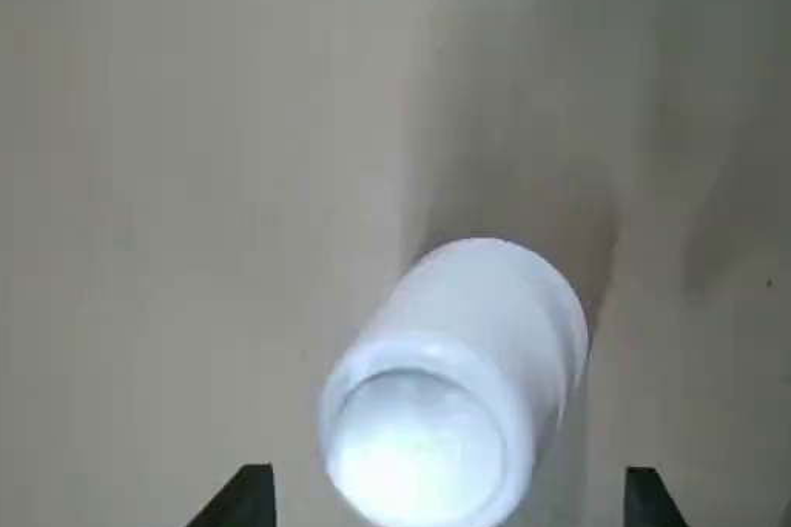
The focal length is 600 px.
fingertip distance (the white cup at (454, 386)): 0.035 metres
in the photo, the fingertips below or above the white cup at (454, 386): below
